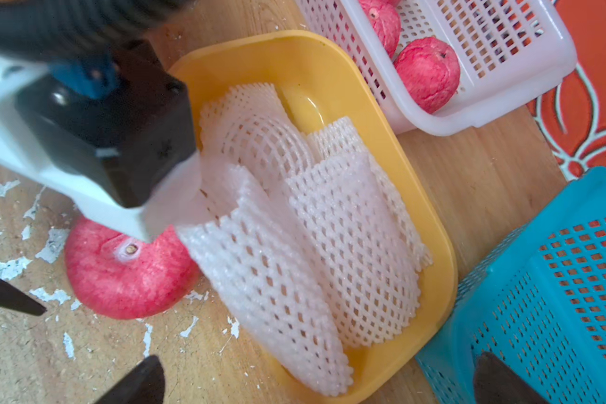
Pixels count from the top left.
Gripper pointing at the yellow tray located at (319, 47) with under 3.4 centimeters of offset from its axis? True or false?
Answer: false
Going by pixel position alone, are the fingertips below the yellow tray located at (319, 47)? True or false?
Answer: true
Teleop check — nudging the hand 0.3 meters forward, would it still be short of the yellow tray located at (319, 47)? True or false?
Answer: false
